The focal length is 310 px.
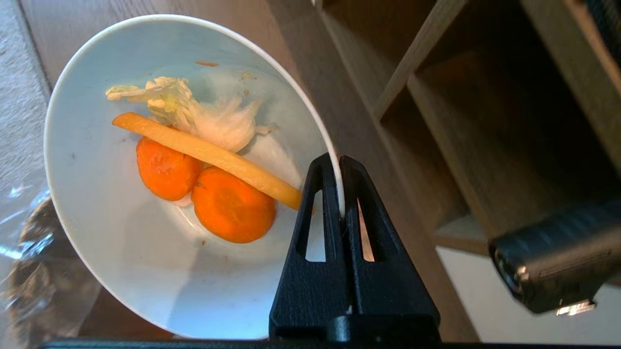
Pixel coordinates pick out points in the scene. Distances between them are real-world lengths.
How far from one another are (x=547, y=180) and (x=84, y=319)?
39.7cm

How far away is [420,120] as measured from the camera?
0.419 meters

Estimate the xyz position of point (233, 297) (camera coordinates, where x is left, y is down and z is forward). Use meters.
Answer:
(0.037, 0.056, 0.146)

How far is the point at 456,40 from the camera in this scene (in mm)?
257

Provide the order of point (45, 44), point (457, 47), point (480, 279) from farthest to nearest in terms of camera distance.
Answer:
point (45, 44), point (480, 279), point (457, 47)

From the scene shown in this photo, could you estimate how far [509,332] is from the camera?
1.112 ft

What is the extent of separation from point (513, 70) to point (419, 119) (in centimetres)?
13.4

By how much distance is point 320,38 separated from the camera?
2.014ft

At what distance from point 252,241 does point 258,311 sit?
3.5 centimetres

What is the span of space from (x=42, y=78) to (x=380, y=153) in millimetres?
640

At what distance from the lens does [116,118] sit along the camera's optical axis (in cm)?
13.3

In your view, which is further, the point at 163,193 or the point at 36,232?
the point at 36,232

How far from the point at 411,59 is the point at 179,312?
274 mm

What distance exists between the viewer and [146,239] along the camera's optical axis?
5.93 inches

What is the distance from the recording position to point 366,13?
46.3 centimetres

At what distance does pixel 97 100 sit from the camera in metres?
0.122

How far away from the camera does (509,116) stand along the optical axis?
29.3 centimetres

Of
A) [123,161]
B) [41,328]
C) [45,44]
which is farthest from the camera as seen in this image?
[45,44]

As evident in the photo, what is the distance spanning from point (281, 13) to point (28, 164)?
0.538 metres

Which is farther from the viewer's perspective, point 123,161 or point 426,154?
point 426,154

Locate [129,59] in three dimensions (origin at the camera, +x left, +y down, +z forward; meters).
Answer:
(0.068, -0.043, 0.115)

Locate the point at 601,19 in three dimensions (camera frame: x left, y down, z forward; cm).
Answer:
(-12.6, -6.9, 13.6)

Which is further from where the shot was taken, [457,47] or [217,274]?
[457,47]
